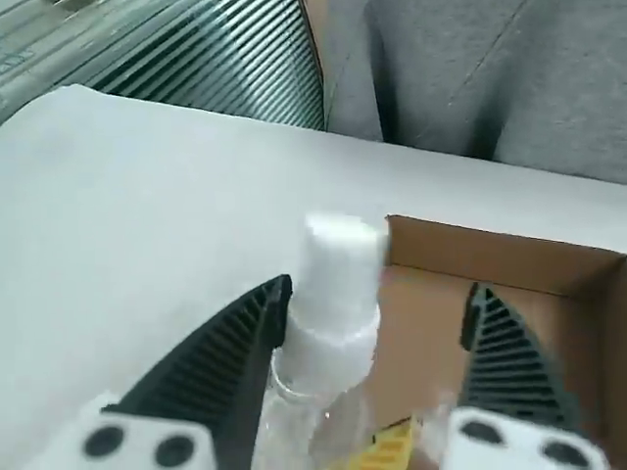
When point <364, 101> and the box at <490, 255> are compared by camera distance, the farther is point <364, 101>.
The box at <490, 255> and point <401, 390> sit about 0.114 m from each other.
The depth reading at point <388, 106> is 0.470 m.
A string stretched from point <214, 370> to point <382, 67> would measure 0.409 m.
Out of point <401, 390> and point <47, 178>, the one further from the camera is point <47, 178>.
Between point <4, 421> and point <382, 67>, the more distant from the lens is point <382, 67>.
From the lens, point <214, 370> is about 0.093 m away.
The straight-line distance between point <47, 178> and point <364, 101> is 0.376 m.
